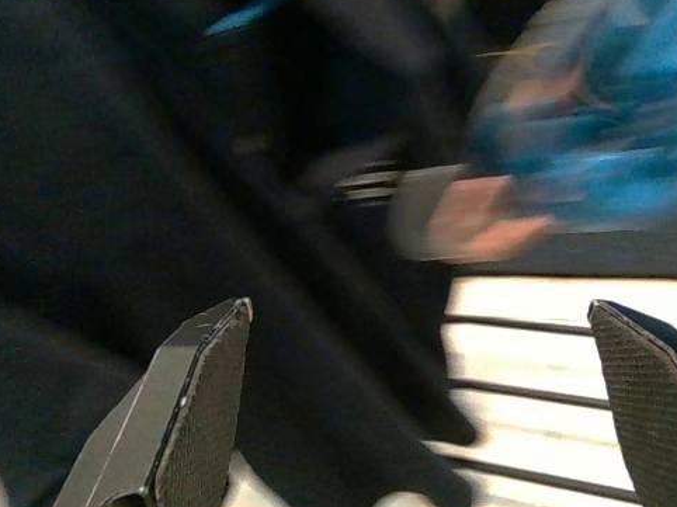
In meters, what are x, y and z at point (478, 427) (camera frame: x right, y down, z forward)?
(0.166, 0.206, 0.667)

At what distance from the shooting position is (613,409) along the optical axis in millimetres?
104

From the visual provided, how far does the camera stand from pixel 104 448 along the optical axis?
74 millimetres

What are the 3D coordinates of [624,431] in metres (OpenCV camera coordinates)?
(0.051, 0.032, 0.098)

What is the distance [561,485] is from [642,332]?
70.4cm

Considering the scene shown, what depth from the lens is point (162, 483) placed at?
0.072 meters

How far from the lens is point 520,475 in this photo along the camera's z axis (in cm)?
74.5

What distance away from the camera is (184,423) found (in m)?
0.079

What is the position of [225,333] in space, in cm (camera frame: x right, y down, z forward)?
(-1.9, 1.3, 9.7)

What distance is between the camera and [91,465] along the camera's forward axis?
2.87 inches

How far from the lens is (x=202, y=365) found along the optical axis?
0.287 ft

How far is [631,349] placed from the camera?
9.6 centimetres

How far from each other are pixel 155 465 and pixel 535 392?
82.2cm

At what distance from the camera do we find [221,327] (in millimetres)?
97
